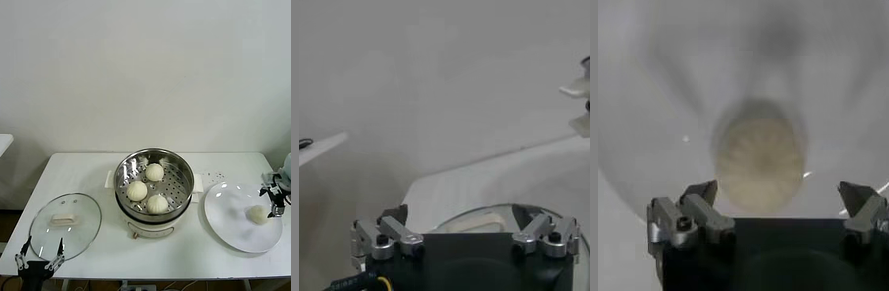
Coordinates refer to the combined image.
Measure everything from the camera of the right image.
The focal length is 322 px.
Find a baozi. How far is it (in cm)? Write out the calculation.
Location: (760, 158)
Opposite edges: (717, 165), (803, 165)
Span in the image = 803 − 717 = 86 px
Actual span ≈ 8.1 cm
Distance from the camera = focal length × actual span ÷ span in the image = 322 × 8.1 ÷ 86 = 30.3 cm
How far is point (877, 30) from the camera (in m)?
0.297
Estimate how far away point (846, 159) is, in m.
0.311
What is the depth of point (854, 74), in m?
0.301
